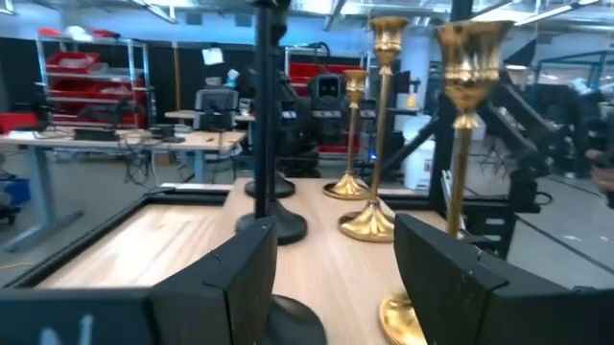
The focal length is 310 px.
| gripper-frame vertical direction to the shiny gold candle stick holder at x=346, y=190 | Down |
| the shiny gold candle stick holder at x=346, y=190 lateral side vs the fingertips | Right |
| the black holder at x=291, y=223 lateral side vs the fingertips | Left |
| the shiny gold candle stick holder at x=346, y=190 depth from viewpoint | 424 millimeters |
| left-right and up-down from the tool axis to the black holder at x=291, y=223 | Left by 28 millimeters, down by 85 millimeters |
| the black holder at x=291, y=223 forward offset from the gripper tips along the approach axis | 159 millimeters |
